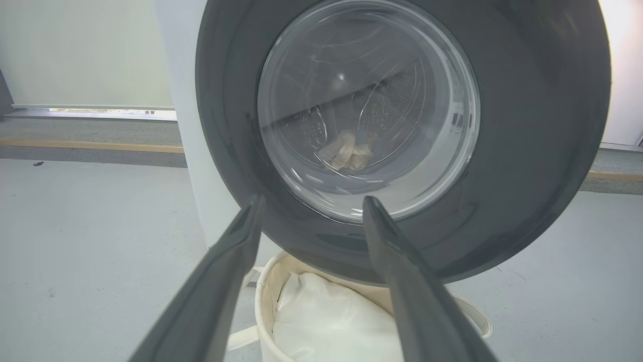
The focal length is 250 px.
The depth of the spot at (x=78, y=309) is 638 millimeters.
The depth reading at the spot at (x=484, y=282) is 716 millimeters.
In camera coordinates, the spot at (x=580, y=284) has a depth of 700 millimeters.
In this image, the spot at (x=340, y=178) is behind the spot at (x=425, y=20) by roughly 182 millimeters.
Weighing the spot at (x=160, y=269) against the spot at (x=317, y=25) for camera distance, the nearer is the spot at (x=317, y=25).
